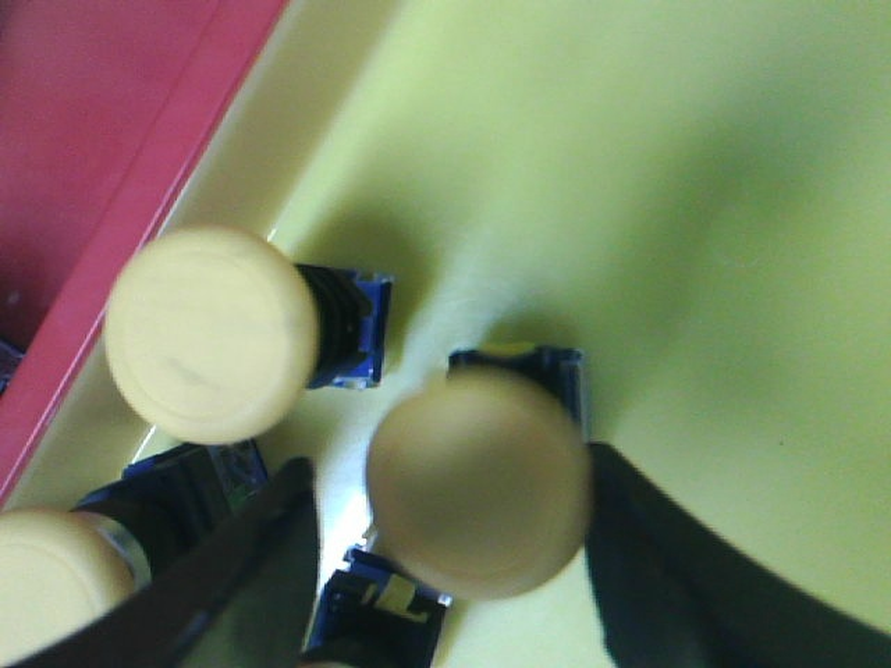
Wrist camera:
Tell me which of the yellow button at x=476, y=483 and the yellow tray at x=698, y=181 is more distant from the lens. yellow tray
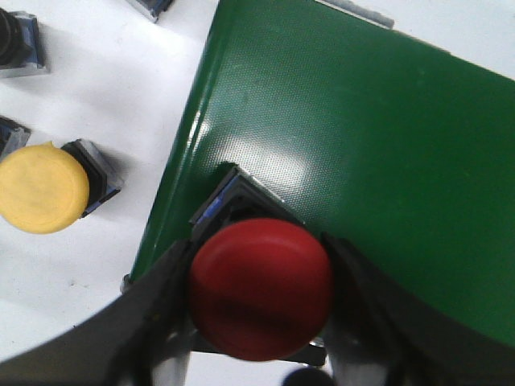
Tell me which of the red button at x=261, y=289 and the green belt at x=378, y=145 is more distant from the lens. green belt
